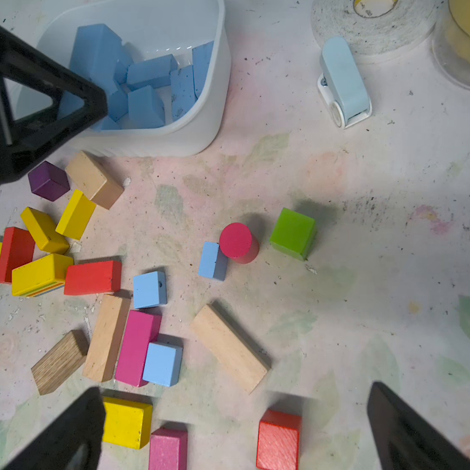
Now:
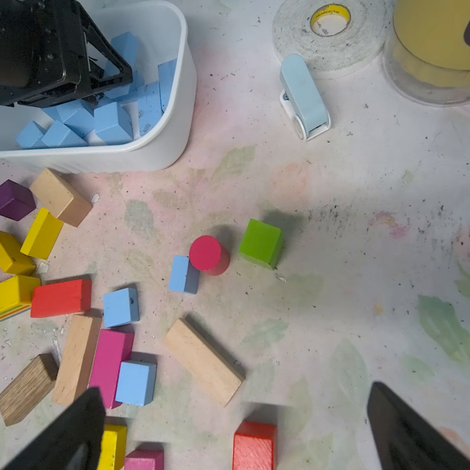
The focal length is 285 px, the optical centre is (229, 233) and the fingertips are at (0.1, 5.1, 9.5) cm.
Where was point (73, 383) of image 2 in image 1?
[103, 360]
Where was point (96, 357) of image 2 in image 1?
[125, 337]
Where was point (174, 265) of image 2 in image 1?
[203, 251]
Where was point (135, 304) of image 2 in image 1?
[164, 288]
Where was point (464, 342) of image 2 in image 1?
out of view
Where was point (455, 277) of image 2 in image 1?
out of view
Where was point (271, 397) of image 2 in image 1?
[297, 389]
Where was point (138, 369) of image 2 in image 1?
[165, 350]
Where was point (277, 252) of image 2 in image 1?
[308, 243]
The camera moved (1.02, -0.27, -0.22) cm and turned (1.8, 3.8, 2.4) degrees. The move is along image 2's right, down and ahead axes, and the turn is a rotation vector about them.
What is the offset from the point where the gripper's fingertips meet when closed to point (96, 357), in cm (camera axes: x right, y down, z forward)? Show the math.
In image 1: (125, 337)
Lens distortion: small
Without the rotation = (125, 337) rotated by (-1.8, -3.8, -2.4) degrees = (106, 355)
Disparity in x = 106 - 96 = 10 px
Pixels from centre = 106 - 229 = -123 px
Depth = (focal length * move right - pixels from centre * move ahead) / disparity = (285 * 1.02 - (-123) * (-0.22)) / 10 = (290.7 - 27.06) / 10 = 263.64 / 10 = 26.4 cm
Right of the camera ≈ -12.3 cm
Down from the camera ≈ 10.7 cm
From the fingertips = (right, down, depth) - fingertips = (-12.3, 10.7, 26.4) - (0.1, 5.1, 9.5) = (-12.4, 5.6, 16.9) cm
Is that point where the fingertips would close? no
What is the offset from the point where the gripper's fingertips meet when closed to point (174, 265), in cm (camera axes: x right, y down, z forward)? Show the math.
In image 1: (203, 251)
Lens distortion: small
Without the rotation = (203, 251) rotated by (-1.8, -3.8, -2.4) degrees = (185, 262)
Disparity in x = 185 - 174 = 11 px
Pixels from centre = 185 - 229 = -44 px
Depth = (focal length * move right - pixels from centre * move ahead) / disparity = (285 * 1.02 - (-44) * (-0.22)) / 11 = (290.7 - 9.68) / 11 = 281.02 / 11 = 25.5 cm
Right of the camera ≈ -4.9 cm
Down from the camera ≈ 2.6 cm
From the fingertips = (right, down, depth) - fingertips = (-4.9, 2.6, 25.5) - (0.1, 5.1, 9.5) = (-5.0, -2.5, 16.0) cm
Is that point where the fingertips would close? no
